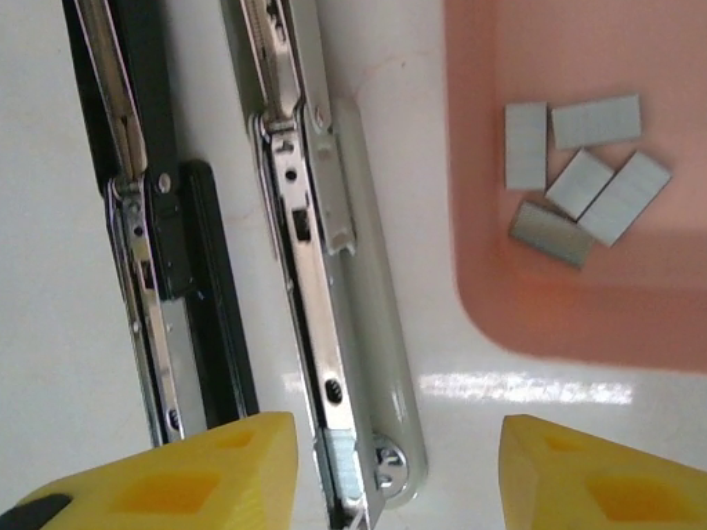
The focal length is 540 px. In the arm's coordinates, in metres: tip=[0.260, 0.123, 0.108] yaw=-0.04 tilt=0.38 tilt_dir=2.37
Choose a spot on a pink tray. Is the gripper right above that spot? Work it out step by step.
Pink tray: at (504, 300)
Where the gripper would land: (478, 285)
Gap right in the image ≈ 0.011 m
Gap up in the image ≈ 0.003 m
Image right, in the arm's axes = (cos(yaw), sin(yaw)) = (cos(-0.04), sin(-0.04)) = (0.999, -0.040)
Image up, in the arm's axes = (-sin(yaw), cos(yaw)) = (0.040, 0.999)
Move = gap right * image right + gap up * image up = 0.011 * (0.999, -0.040) + 0.003 * (0.040, 0.999) = (0.011, 0.003) m
Goal = tip + move = (0.260, 0.123) + (0.011, 0.003) = (0.271, 0.126) m
Length of the move = sqrt(0.011^2 + 0.003^2) = 0.011 m
Lined up (within 0.02 m)? 0.011 < 0.02, so yes
